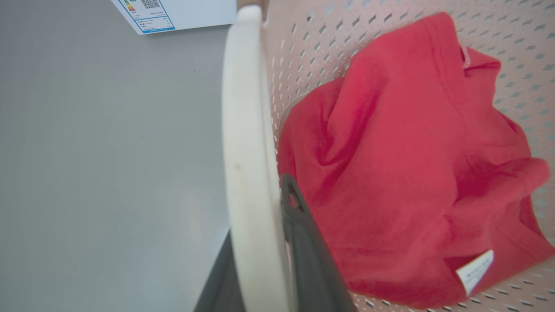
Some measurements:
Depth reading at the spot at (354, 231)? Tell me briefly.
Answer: Roughly 0.158 meters from the viewpoint.
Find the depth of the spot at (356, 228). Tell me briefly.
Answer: Roughly 0.157 meters from the viewpoint.
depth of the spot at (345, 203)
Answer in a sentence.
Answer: The spot at (345, 203) sits about 0.161 meters away.
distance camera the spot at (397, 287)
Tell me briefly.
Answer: Maybe 0.157 meters.
